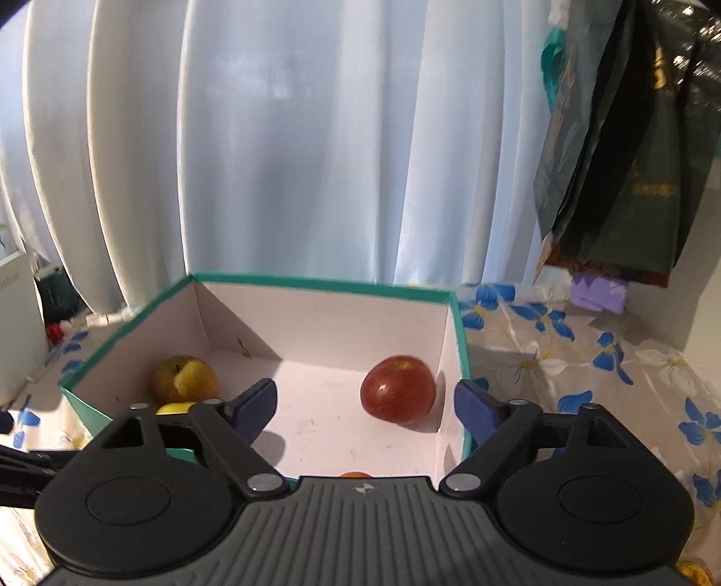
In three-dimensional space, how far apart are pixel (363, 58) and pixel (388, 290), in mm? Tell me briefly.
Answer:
325 mm or so.
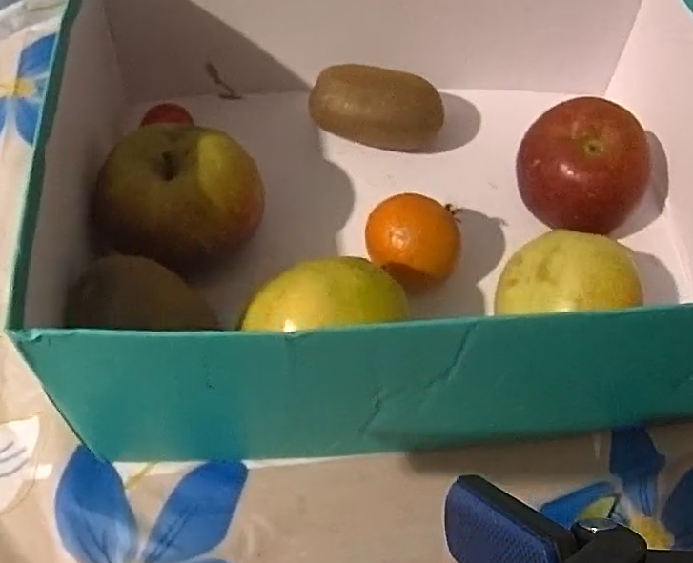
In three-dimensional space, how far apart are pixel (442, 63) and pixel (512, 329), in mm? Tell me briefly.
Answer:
219 mm or so.
